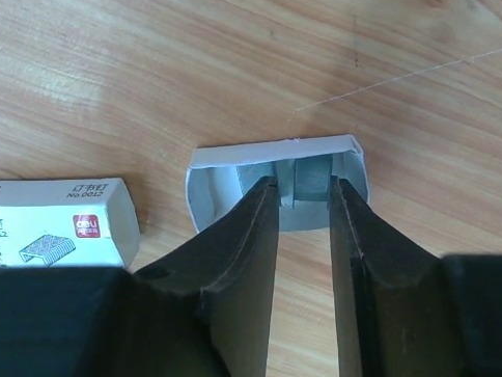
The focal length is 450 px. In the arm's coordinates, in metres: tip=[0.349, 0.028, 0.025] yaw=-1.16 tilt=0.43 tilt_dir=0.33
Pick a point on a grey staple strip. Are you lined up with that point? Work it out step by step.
Grey staple strip: at (310, 177)
Where the gripper would land: (286, 177)
Gap right in the picture: about 0.009 m
Gap up in the picture: about 0.000 m
Picture right, in the arm's axes = (cos(yaw), sin(yaw)) = (cos(-1.16), sin(-1.16)) = (0.399, -0.917)
Picture up, in the arm's axes = (-sin(yaw), cos(yaw)) = (0.917, 0.399)
Move = gap right * picture right + gap up * picture up = 0.009 * (0.399, -0.917) + 0.000 * (0.917, 0.399) = (0.004, -0.008) m
Goal = tip + move = (0.349, 0.028) + (0.004, -0.008) = (0.353, 0.020) m
Distance to move = sqrt(0.004^2 + (-0.008)^2) = 0.009 m
Lined up (within 0.02 m)? 0.009 < 0.02, so yes
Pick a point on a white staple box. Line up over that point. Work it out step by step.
White staple box: at (46, 221)
Where the gripper would land: (286, 177)
Gap right in the picture: about -0.080 m
Gap up in the picture: about -0.008 m
Picture right, in the arm's axes = (cos(yaw), sin(yaw)) = (cos(-1.16), sin(-1.16)) = (0.399, -0.917)
Picture up, in the arm's axes = (-sin(yaw), cos(yaw)) = (0.917, 0.399)
Move = gap right * picture right + gap up * picture up = -0.080 * (0.399, -0.917) + (-0.008) * (0.917, 0.399) = (-0.039, 0.070) m
Goal = tip + move = (0.349, 0.028) + (-0.039, 0.070) = (0.310, 0.098) m
Distance to move = sqrt((-0.039)^2 + 0.070^2) = 0.080 m
Already lined up (within 0.02 m)? 0.080 >= 0.02, so no
